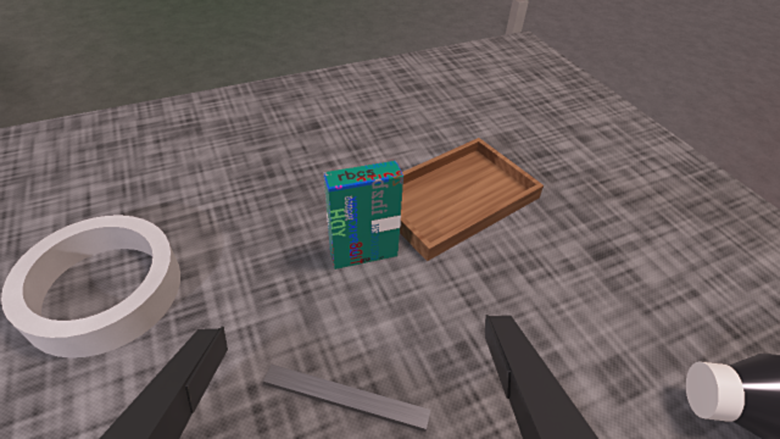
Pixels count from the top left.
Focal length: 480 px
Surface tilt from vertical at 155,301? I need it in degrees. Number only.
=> 1
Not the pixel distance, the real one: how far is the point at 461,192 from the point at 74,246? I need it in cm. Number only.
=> 29.1
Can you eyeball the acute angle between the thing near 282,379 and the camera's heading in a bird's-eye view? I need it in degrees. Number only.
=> 77
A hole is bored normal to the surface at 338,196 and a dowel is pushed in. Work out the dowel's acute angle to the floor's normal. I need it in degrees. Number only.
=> 90
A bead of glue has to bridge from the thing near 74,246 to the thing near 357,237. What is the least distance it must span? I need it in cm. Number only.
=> 10.6
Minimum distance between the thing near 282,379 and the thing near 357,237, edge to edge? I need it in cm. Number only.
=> 8.1
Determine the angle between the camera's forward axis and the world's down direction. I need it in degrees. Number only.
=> 44
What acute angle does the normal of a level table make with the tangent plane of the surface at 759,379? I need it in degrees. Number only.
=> 65
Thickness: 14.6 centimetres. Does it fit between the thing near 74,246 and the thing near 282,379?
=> no
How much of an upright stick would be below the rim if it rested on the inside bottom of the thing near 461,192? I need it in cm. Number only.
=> 1.0
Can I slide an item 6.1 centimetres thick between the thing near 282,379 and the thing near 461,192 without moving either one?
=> yes
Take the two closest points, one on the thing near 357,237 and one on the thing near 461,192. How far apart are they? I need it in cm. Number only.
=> 1.0
